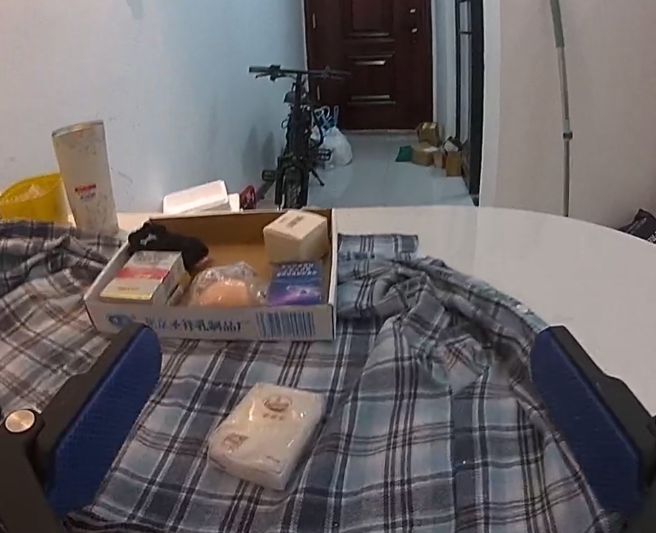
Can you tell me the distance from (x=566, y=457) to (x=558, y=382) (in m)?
0.206

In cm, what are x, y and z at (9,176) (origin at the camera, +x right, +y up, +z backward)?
(-76.3, 18.2, -84.2)

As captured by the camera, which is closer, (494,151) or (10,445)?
(10,445)

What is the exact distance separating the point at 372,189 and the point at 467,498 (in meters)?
2.723

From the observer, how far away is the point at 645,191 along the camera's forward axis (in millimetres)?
1453

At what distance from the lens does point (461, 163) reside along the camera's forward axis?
2894mm

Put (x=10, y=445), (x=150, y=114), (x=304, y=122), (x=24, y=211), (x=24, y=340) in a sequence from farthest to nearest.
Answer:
(x=304, y=122) > (x=150, y=114) > (x=24, y=211) > (x=24, y=340) > (x=10, y=445)

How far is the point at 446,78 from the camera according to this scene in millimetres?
3222

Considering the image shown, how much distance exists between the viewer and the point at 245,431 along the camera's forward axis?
272 millimetres

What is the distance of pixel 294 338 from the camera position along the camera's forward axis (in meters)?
0.385

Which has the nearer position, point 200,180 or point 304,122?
point 200,180

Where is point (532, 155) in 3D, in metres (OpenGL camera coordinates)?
(0.757, 0.390, -1.474)

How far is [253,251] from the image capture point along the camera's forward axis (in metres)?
0.517

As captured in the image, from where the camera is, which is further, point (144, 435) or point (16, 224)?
point (16, 224)

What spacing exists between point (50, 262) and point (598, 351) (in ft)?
2.003

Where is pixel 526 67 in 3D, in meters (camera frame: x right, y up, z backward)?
(0.699, 0.679, -1.327)

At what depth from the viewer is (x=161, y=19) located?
142.2cm

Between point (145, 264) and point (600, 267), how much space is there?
507 mm

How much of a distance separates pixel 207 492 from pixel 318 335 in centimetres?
17.1

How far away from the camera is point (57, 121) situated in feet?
3.244

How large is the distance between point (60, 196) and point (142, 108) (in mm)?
960

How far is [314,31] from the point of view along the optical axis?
3.778 meters

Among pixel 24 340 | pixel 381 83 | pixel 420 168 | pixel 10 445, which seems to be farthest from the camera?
pixel 381 83
